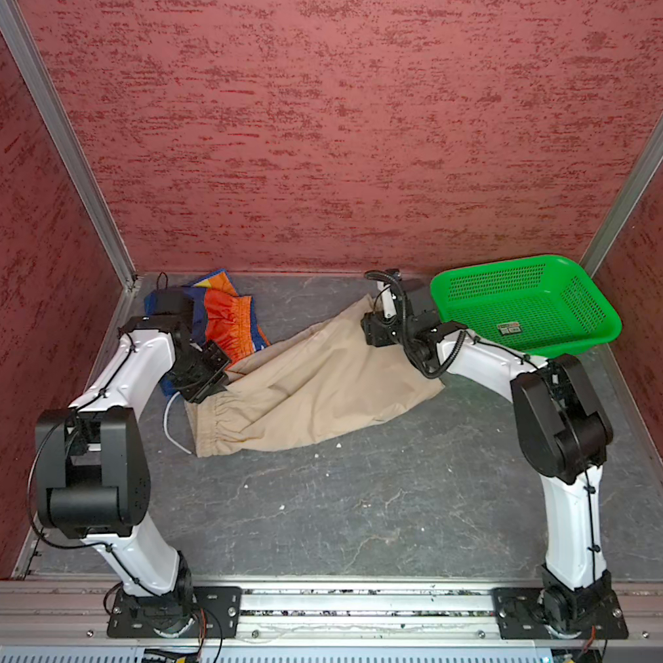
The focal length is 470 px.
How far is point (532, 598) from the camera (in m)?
0.763
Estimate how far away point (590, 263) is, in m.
1.207
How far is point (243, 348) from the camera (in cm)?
102.9
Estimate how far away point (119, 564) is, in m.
0.562
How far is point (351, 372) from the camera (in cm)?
103.4
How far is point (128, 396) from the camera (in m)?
0.521
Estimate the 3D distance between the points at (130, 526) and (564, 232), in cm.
112.3
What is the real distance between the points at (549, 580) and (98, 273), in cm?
110.9
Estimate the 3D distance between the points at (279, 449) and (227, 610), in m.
0.273
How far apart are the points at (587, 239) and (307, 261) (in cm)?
71.2
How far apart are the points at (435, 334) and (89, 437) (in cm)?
51.1
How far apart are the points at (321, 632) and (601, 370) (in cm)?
80.4
